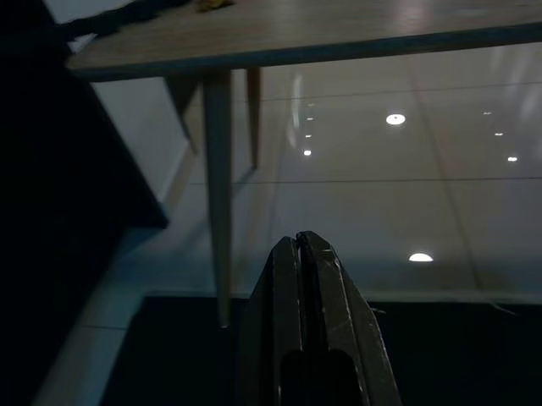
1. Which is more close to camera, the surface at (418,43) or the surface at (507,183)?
Of the surface at (418,43) and the surface at (507,183), the shallower in depth is the surface at (418,43).
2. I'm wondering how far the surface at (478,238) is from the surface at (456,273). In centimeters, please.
The straight-line distance between the surface at (456,273) and the surface at (478,238) is 13.6 centimeters.
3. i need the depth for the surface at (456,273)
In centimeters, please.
Measured from the camera, the surface at (456,273) is 89.5 centimeters away.
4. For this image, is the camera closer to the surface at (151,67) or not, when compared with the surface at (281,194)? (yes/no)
yes
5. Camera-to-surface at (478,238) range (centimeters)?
From where the picture was taken, the surface at (478,238) is about 94.9 centimeters away.
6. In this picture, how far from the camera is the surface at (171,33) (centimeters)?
The camera is separated from the surface at (171,33) by 41.7 centimeters.
